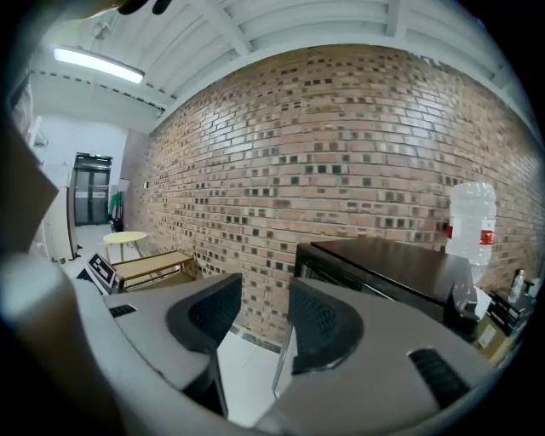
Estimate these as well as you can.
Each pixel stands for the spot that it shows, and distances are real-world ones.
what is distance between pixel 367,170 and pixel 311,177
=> My estimate is 0.285 metres.
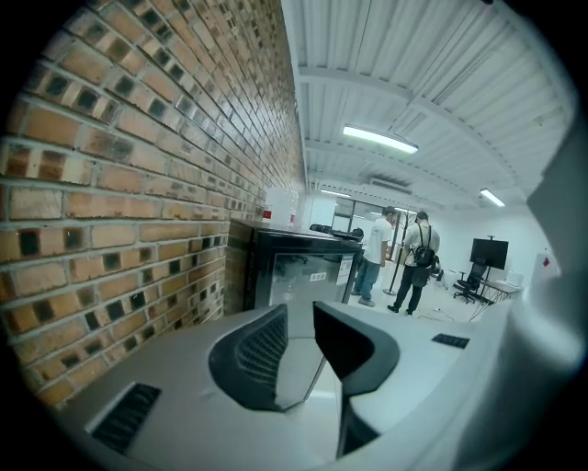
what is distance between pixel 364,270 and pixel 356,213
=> My estimate is 2.598 metres.
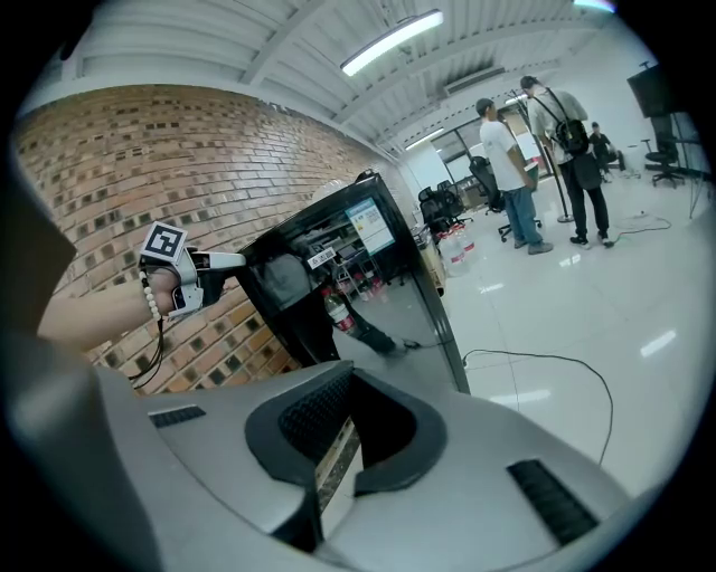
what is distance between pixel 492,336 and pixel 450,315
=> My estimate is 0.445 metres.
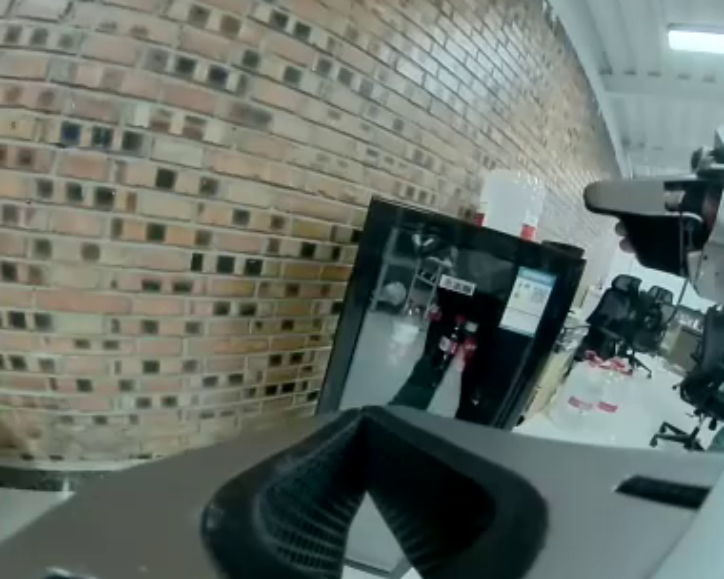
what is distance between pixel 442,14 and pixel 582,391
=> My estimate is 2.185 metres.
